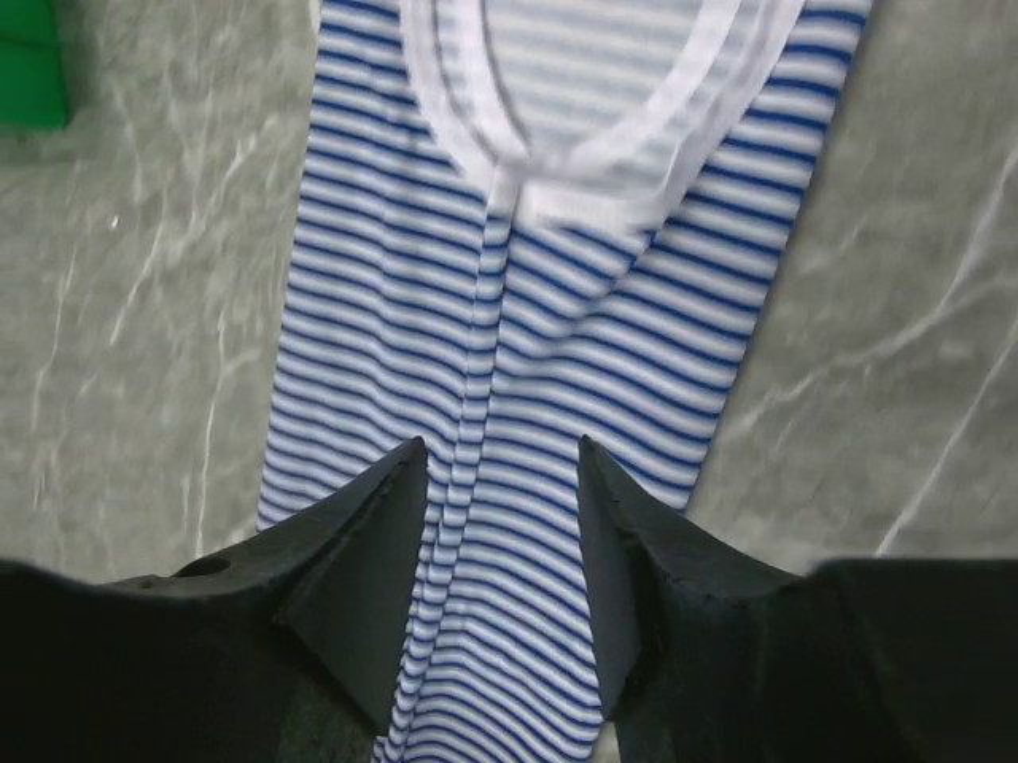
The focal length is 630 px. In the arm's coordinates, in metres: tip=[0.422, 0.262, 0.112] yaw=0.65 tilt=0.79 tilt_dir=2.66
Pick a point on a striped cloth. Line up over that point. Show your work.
Striped cloth: at (474, 326)
Going straight down, the gripper lands at: (612, 384)
Error right in the image ≈ -0.057 m
Error up in the image ≈ 0.021 m
Image right, in the arm's axes = (cos(yaw), sin(yaw)) = (cos(0.65), sin(0.65)) = (0.796, 0.605)
Image up, in the arm's axes = (-sin(yaw), cos(yaw)) = (-0.605, 0.796)
Move = error right × image right + error up × image up = -0.057 × (0.796, 0.605) + 0.021 × (-0.605, 0.796) = (-0.058, -0.018) m
Goal = tip + move = (0.422, 0.262) + (-0.058, -0.018) = (0.364, 0.244) m
Length of the move = √((-0.058)² + (-0.018)²) = 0.061 m
Already lined up (within 0.02 m)? 0.061 ≥ 0.02, so no
